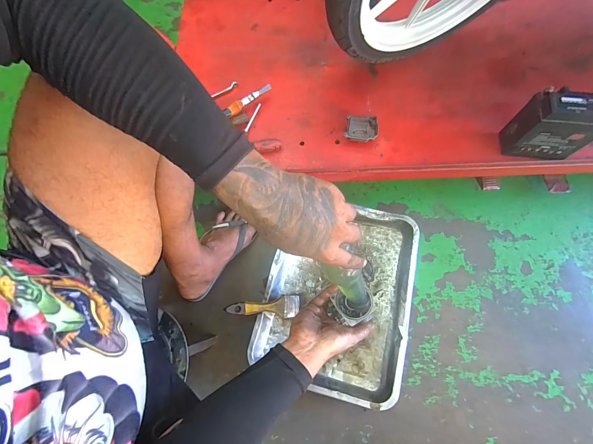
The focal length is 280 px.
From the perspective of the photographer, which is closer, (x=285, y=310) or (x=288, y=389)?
(x=288, y=389)

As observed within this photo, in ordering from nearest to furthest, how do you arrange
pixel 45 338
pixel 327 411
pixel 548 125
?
pixel 45 338 < pixel 548 125 < pixel 327 411

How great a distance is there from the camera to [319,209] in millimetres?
276

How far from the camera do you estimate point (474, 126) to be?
0.592 metres

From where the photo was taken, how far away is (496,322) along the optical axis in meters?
0.601

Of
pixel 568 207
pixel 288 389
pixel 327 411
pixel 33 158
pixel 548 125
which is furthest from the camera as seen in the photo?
pixel 568 207

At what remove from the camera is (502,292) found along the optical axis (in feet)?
2.033

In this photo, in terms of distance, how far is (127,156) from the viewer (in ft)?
1.032

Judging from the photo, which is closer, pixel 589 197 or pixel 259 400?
pixel 259 400

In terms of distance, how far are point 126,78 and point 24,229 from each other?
238mm

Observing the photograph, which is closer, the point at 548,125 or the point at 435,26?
the point at 548,125

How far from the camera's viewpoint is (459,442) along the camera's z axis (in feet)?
1.749

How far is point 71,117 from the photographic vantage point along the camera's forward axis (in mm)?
280

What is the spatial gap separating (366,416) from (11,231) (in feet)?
2.073

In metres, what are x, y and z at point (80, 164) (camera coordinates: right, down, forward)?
(-0.229, -0.061, 0.298)

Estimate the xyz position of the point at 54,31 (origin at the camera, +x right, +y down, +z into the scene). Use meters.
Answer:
(-0.163, -0.129, 0.190)

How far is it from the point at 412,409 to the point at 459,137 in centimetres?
55.4

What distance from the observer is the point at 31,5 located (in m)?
0.184

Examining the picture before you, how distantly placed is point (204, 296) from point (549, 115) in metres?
0.726

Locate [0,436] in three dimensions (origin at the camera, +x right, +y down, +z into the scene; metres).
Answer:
(-0.188, 0.137, 0.180)

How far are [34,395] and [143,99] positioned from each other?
243mm

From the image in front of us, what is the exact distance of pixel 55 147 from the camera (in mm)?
290

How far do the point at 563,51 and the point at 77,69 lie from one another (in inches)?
36.79
